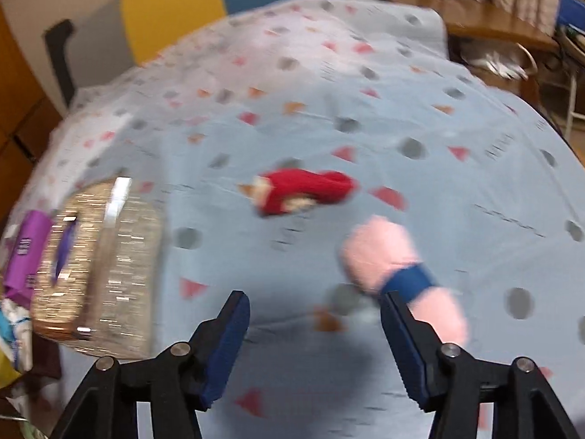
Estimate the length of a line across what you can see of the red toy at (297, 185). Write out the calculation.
Actual size ≈ 4.3 cm
Edge pixels: (294, 167), (302, 209)
Size in pixels = √((302 − 294)² + (209 − 167)²) = 43 px
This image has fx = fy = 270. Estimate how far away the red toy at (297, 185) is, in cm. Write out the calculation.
Depth = focal length × actual size / size in pixels = 270 × 4.3 / 43 = 27.0 cm
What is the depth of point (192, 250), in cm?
27.7
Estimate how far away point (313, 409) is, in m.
0.179
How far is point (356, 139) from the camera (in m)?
0.330
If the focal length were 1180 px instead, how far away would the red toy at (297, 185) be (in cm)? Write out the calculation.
Depth = focal length × actual size / size in pixels = 1180 × 4.3 / 43 = 118.0 cm
